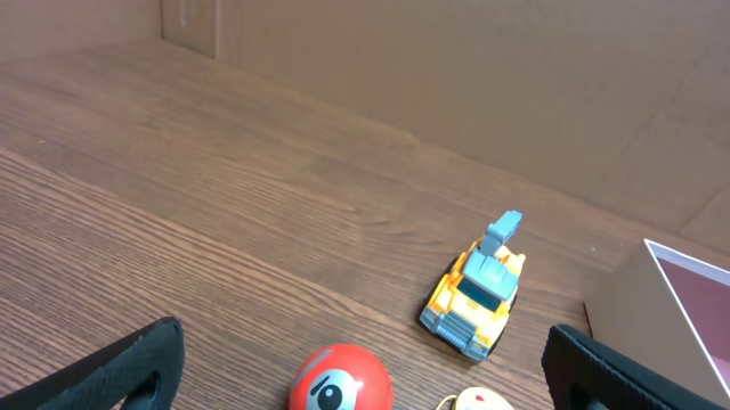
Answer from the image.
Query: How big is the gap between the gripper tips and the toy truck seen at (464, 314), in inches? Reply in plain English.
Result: Straight-line range from the fingertips to the toy truck seen at (464, 314): 7.6in.
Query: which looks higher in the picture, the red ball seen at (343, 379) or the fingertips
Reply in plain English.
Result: The fingertips are higher in the picture.
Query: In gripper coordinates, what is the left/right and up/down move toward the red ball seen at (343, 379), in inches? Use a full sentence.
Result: The sideways and vertical offset from the gripper's axis to the red ball seen at (343, 379) is 0.4in left and 3.7in down.
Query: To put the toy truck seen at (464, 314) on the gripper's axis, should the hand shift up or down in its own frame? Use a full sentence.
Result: In the gripper frame, pointing straight at the toy truck seen at (464, 314) requires the gripper to move down.
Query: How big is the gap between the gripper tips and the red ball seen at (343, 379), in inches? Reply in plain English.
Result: Straight-line range from the fingertips to the red ball seen at (343, 379): 4.4in.
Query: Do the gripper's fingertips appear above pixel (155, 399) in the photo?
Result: Yes.
